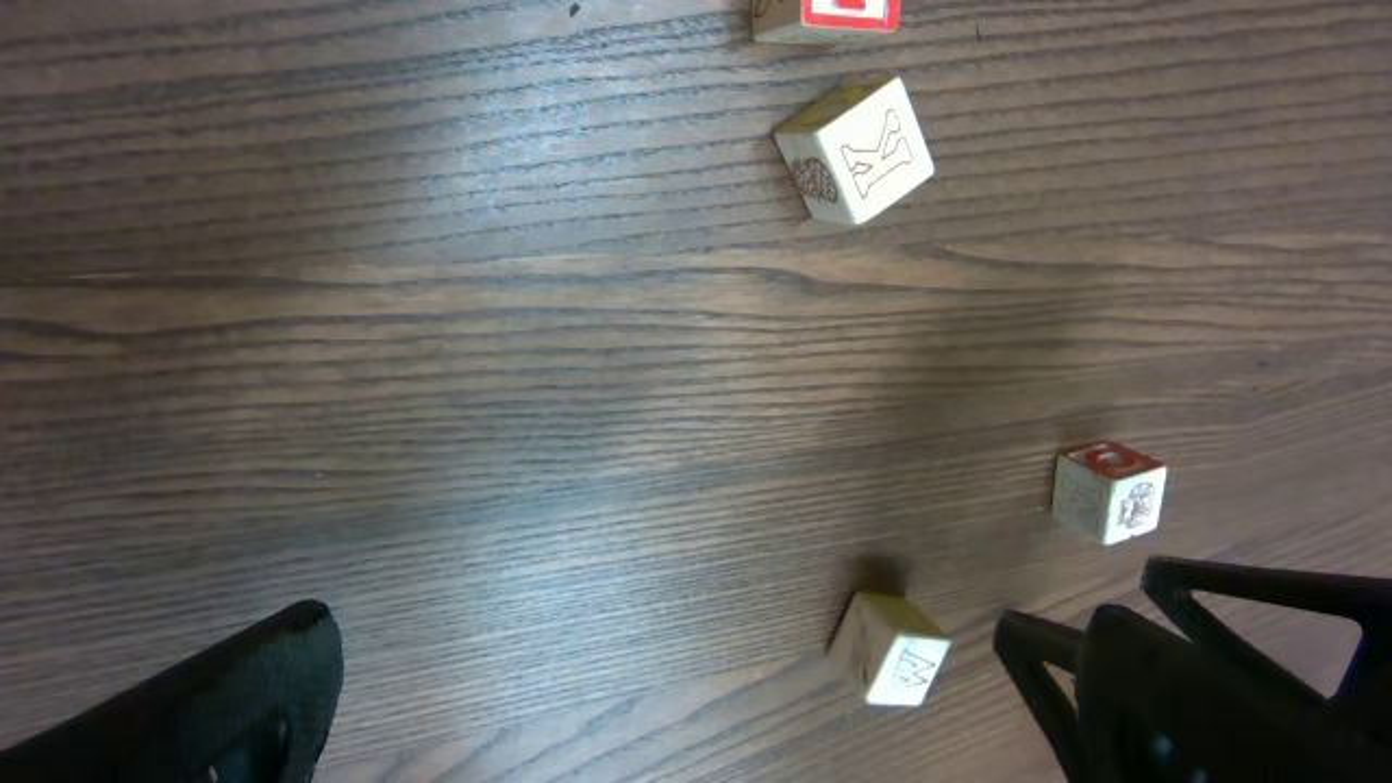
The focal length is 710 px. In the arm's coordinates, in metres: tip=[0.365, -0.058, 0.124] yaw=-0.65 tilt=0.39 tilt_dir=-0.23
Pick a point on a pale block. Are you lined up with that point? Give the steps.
Pale block: at (853, 144)
Going straight down, the gripper lands at: (542, 379)
Offset right in the image ~ 0.084 m
Offset up in the image ~ 0.069 m
Image right, in the arm's axes = (cos(yaw), sin(yaw)) = (cos(-0.65), sin(-0.65)) = (0.796, -0.605)
Image up, in the arm's axes = (-sin(yaw), cos(yaw)) = (0.605, 0.796)
Move = offset right * image right + offset up * image up = 0.084 * (0.796, -0.605) + 0.069 * (0.605, 0.796) = (0.109, 0.004) m
Target = tip + move = (0.365, -0.058) + (0.109, 0.004) = (0.474, -0.054) m
Length of the move = sqrt(0.109**2 + 0.004**2) = 0.109 m
Lined up (within 0.02 m)? 0.109 >= 0.02, so no
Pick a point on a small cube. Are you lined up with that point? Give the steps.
Small cube: at (892, 644)
Going straight down, the gripper lands at: (542, 379)
Offset right in the image ~ 0.120 m
Offset up in the image ~ -0.106 m
Image right, in the arm's axes = (cos(yaw), sin(yaw)) = (cos(-0.65), sin(-0.65)) = (0.796, -0.605)
Image up, in the arm's axes = (-sin(yaw), cos(yaw)) = (0.605, 0.796)
Move = offset right * image right + offset up * image up = 0.120 * (0.796, -0.605) + (-0.106) * (0.605, 0.796) = (0.031, -0.157) m
Target = tip + move = (0.365, -0.058) + (0.031, -0.157) = (0.396, -0.215) m
Length of the move = sqrt(0.031**2 + (-0.157)**2) = 0.160 m
Lined up (within 0.02 m)? 0.160 >= 0.02, so no
